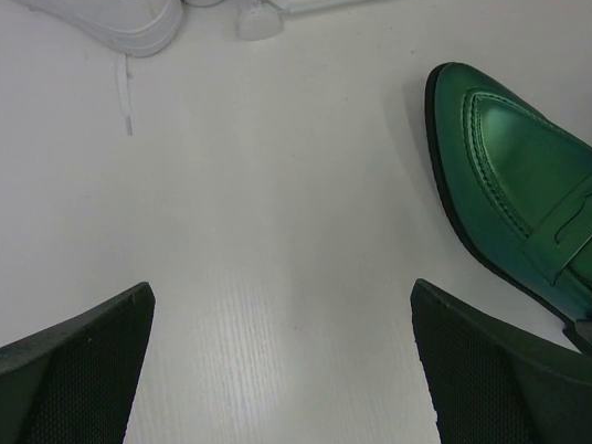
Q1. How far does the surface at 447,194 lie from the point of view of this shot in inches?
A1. ~13.3 inches

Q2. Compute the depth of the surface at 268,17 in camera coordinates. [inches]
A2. ~14.8 inches

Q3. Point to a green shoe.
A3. 531,190

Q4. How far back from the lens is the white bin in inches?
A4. not visible

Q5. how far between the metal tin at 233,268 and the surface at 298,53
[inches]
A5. metal tin not visible

